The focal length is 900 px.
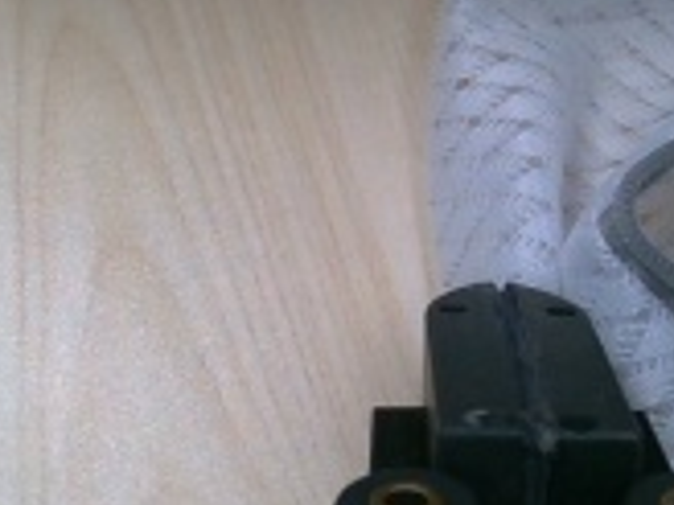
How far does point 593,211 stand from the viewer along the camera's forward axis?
0.110m

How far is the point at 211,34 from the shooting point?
15.0 centimetres

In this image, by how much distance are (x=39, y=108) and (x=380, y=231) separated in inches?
2.33

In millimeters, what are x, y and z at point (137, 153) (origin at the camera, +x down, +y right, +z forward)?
(-15, -30, 141)

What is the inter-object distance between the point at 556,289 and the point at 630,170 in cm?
2.2

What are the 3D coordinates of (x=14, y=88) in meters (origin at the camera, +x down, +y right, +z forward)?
(-0.026, -0.051, 0.149)

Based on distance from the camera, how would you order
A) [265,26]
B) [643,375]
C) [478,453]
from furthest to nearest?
1. [265,26]
2. [643,375]
3. [478,453]

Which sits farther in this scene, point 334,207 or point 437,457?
point 334,207

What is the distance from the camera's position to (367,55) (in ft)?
0.475

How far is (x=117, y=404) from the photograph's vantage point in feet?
0.404

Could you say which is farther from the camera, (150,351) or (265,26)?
(265,26)

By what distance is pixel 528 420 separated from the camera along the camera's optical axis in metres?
0.072

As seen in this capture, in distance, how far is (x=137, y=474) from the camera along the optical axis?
11.9cm

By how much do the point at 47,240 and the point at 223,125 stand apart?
32 millimetres

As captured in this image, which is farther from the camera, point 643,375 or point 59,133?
point 59,133

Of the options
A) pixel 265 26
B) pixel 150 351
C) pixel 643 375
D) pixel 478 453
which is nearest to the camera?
pixel 478 453

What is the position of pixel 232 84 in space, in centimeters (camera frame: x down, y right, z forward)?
(-2.7, -1.6, 14.5)

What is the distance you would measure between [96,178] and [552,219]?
0.232 feet

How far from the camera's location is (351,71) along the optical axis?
14.4cm

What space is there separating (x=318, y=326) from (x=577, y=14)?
5.9cm

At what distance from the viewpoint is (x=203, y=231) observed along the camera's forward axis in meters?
0.134

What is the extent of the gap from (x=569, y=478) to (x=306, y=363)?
5.7cm

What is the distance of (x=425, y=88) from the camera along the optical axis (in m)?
0.137
